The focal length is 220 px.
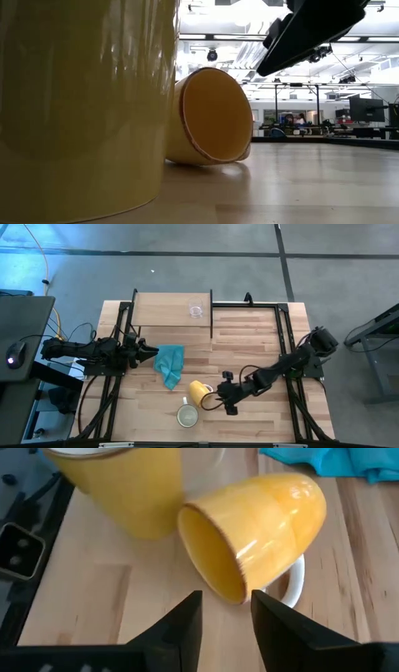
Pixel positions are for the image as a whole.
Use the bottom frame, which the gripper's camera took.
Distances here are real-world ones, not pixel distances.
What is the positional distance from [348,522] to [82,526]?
0.952 feet

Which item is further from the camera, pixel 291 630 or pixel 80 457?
pixel 80 457

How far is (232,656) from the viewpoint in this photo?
185 mm

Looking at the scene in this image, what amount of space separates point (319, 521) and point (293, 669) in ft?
0.433

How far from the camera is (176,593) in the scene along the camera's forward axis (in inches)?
8.33

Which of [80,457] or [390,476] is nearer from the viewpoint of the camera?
[80,457]

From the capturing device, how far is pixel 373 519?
22.0cm

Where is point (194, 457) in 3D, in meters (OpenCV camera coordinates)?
(-0.006, -0.131, 0.280)

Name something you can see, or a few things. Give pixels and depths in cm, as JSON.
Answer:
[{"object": "yellow-orange mug", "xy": [259, 520], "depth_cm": 13.7}]

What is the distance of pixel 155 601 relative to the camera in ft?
0.692

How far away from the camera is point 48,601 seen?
222mm

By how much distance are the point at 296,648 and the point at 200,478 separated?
24.1cm

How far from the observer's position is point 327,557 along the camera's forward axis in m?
0.209

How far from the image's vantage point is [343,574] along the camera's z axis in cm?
20.1

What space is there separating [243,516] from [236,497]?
0.053 feet

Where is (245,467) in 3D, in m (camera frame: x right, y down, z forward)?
(0.056, -0.113, 0.265)

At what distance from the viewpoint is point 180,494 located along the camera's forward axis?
0.210 m

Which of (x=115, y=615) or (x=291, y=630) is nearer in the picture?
(x=291, y=630)
